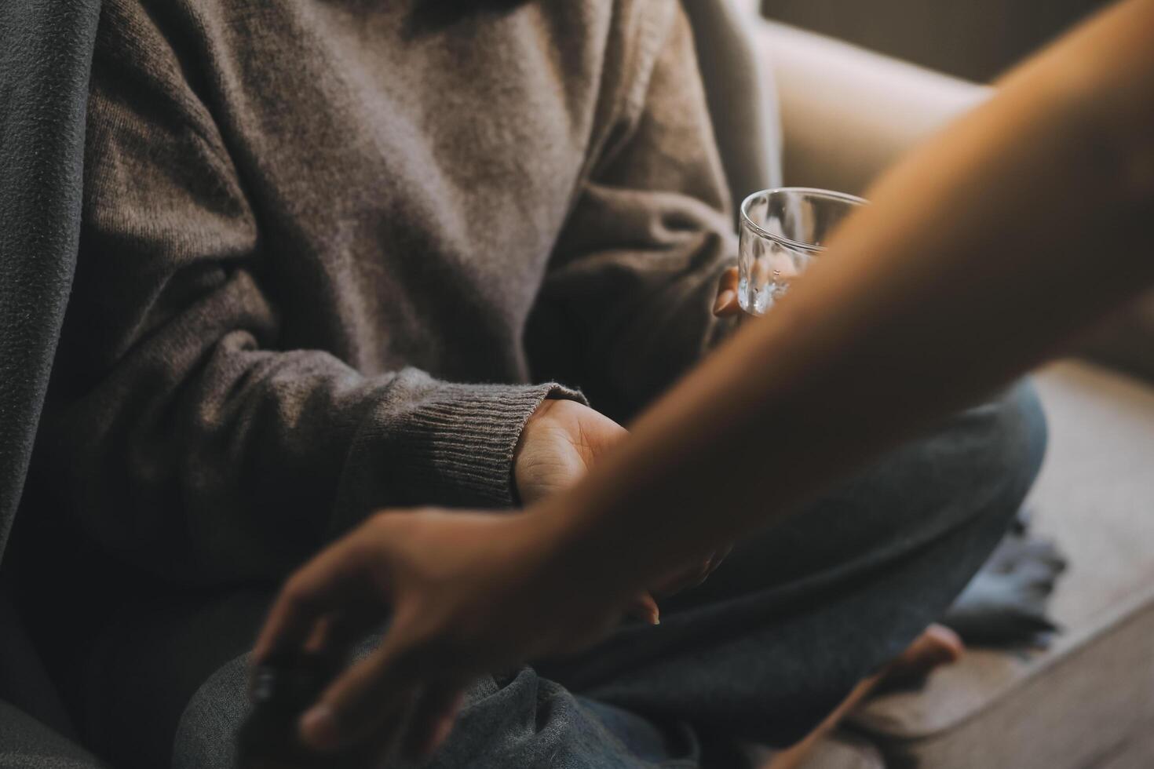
The range from the camera to the clear drinking glass located at [783, 238] is 29.8 inches.
Seen from the camera, the spot at pixel [537, 152] lies further off than the spot at pixel [277, 53] by about 5.9 inches.
By my estimate, the spot at pixel [96, 493] is 34.1 inches from the camera.
By my estimate, the spot at pixel [205, 39] is 33.5 inches from the camera.
The vector from the spot at pixel [205, 39] to the spot at pixel [96, 493] has a length of 12.4 inches.
